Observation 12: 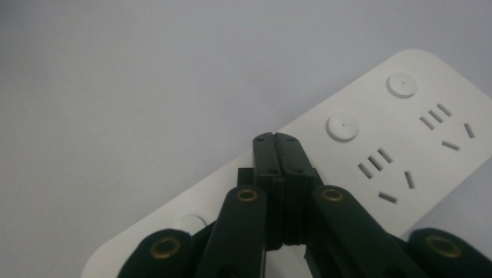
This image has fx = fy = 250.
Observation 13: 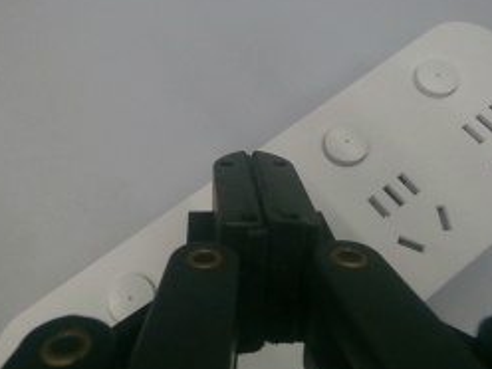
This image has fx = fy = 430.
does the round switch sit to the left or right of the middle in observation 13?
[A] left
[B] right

A

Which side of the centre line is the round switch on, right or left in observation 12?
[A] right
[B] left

A

